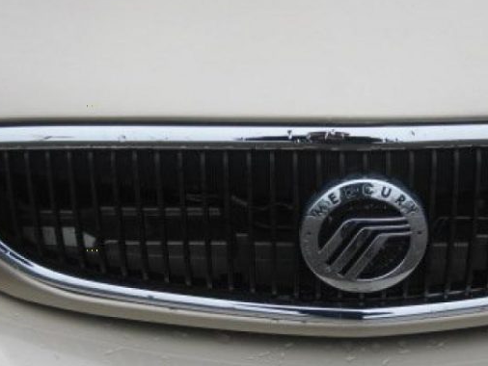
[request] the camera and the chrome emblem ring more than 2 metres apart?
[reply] No
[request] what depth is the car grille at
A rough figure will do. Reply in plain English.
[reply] Estimated at 0.99 metres.
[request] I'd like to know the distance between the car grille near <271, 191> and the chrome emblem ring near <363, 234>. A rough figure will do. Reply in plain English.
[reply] Close to 0.08 metres.
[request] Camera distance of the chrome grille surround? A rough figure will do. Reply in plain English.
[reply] 0.96 metres from the camera.
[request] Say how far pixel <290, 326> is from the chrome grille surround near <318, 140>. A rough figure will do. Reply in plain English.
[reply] It's about 0.16 metres.
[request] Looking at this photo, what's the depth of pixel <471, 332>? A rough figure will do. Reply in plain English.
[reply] 1.07 metres.
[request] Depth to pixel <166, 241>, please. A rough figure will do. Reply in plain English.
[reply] About 1.03 metres from the camera.
